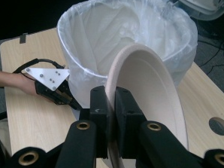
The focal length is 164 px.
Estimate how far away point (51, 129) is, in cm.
42.8
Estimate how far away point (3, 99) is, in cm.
122.3
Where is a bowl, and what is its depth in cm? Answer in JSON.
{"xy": [154, 90], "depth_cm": 20.1}
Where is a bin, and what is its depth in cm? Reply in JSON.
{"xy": [128, 31], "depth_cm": 37.1}
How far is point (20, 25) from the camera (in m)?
1.281
